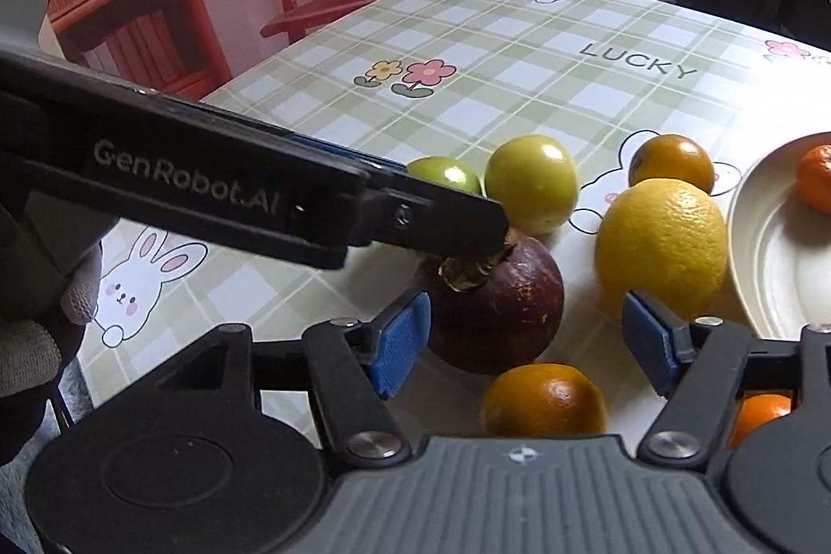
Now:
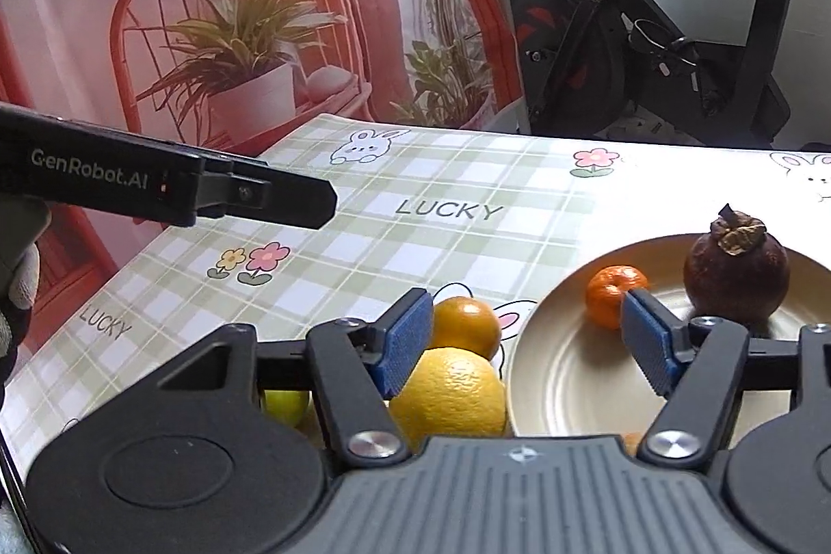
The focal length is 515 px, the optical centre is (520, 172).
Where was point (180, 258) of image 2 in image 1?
[321, 65]
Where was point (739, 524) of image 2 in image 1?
on the gripper
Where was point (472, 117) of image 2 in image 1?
hidden
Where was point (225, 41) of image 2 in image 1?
out of view
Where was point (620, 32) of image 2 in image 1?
out of view
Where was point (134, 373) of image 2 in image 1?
hidden
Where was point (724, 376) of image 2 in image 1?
on the gripper
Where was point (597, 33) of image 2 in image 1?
out of view
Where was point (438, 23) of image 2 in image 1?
out of view
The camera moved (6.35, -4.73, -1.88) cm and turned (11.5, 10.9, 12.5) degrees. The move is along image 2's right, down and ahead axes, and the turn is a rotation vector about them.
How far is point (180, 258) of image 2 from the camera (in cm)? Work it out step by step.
Match in image 1: (321, 65)
Lens distortion: too large to triangulate
Estimated depth ≈ 40.6 cm
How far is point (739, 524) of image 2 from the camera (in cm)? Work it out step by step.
Match in image 1: it moves with the camera, so can't triangulate
Estimated depth ≈ 4.0 cm
